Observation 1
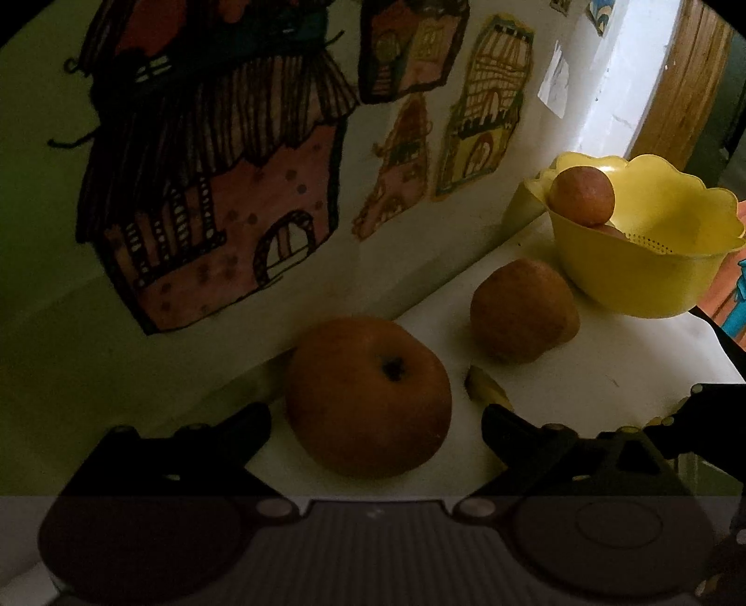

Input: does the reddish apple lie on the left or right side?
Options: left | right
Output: right
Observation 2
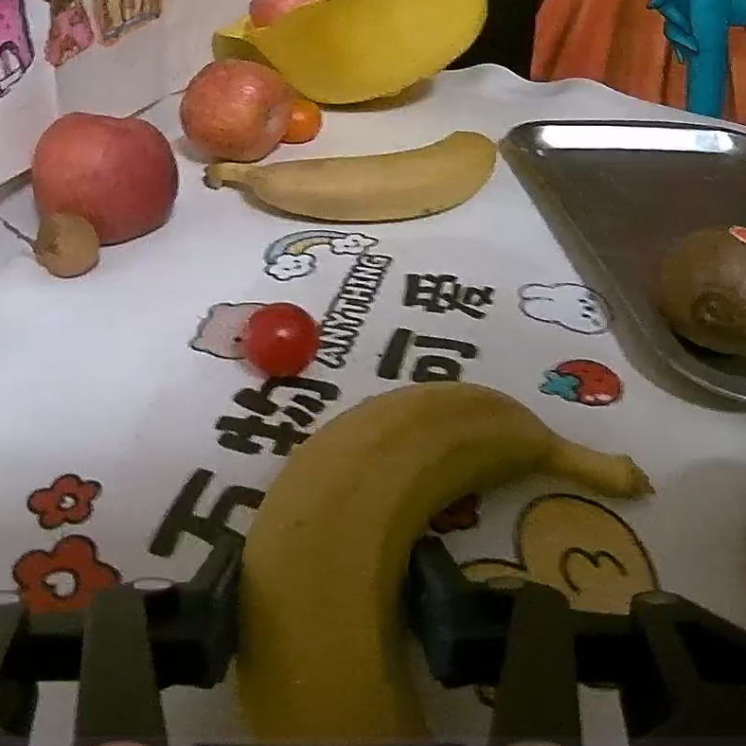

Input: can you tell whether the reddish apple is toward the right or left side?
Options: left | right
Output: left
